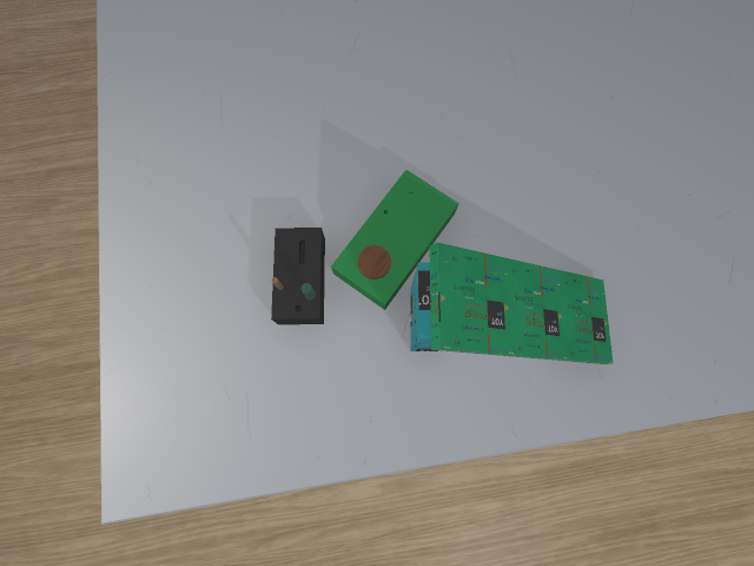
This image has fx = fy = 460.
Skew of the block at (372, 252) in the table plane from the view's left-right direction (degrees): 54 deg
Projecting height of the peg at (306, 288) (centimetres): 3.2 centimeters
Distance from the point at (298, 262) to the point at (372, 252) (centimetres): 8.4 centimeters
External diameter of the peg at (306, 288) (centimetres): 1.1 centimeters
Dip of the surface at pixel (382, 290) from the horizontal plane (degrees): 0 deg
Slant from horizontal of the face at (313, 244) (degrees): 0 deg
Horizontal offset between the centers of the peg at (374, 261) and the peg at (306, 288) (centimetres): 7.9 centimeters
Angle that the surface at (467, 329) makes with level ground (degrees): 30 deg
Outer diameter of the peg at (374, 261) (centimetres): 3.8 centimeters
